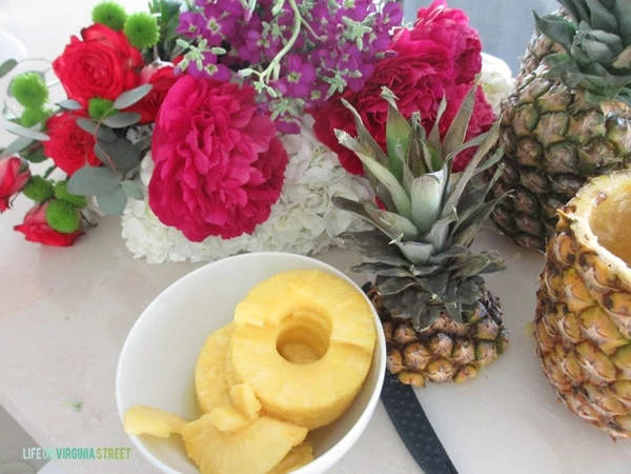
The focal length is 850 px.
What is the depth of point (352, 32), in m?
0.57
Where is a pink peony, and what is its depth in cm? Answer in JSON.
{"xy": [215, 160], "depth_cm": 58.8}
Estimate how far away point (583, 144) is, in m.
0.61
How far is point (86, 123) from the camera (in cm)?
64.1
